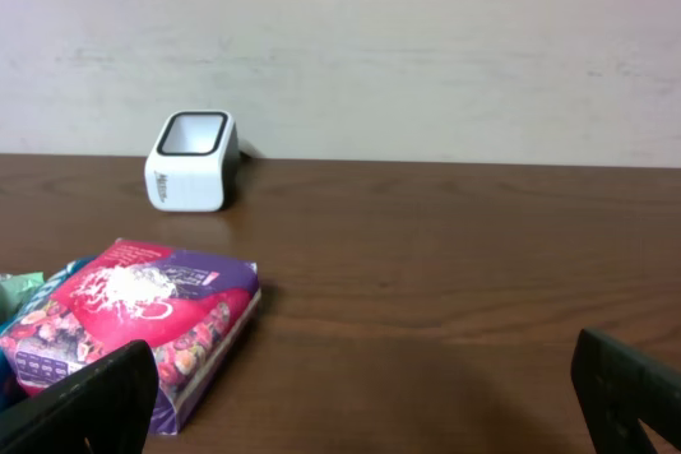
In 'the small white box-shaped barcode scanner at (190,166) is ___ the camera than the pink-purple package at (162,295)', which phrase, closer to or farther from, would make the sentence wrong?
closer to
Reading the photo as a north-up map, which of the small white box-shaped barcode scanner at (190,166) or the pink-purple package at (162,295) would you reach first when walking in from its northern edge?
the small white box-shaped barcode scanner
